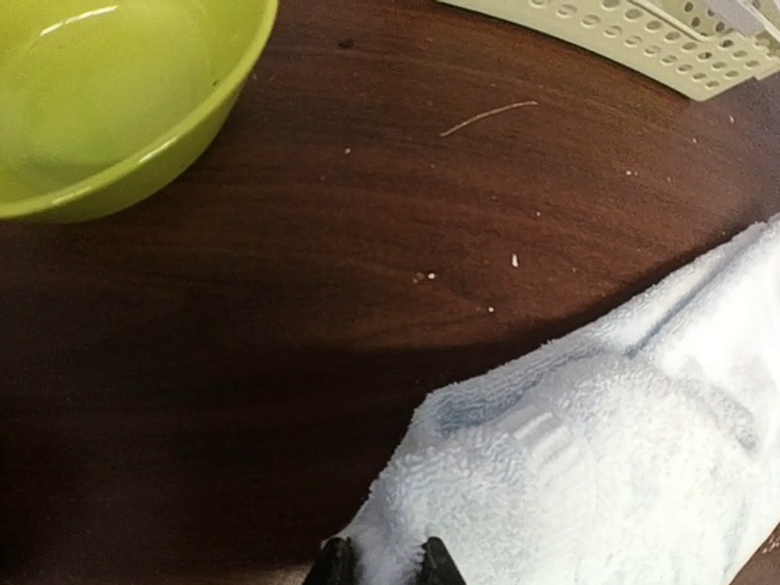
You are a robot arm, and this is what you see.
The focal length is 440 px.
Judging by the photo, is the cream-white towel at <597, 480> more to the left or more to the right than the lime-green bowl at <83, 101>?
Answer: right
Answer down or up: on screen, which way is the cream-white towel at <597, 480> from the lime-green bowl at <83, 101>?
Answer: down
